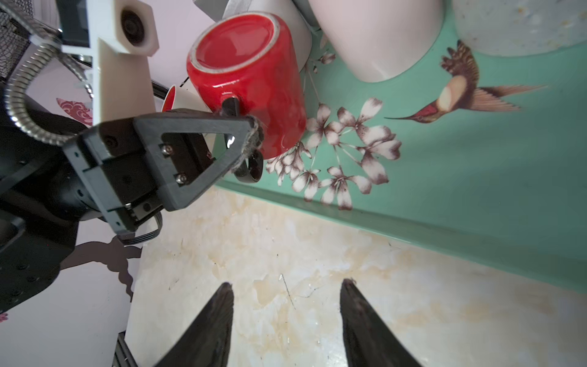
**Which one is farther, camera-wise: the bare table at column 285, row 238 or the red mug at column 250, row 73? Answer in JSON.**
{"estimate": "bare table"}

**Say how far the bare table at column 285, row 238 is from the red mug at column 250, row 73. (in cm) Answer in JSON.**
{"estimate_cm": 16.5}

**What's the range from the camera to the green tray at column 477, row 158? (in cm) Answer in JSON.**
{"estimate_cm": 13.3}

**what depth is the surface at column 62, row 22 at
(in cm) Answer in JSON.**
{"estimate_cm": 13.9}

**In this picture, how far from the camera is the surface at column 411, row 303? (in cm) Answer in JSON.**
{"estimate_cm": 14.2}

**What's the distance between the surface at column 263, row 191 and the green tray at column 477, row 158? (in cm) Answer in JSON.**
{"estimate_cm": 21.3}

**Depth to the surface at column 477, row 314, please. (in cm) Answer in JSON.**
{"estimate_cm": 12.0}

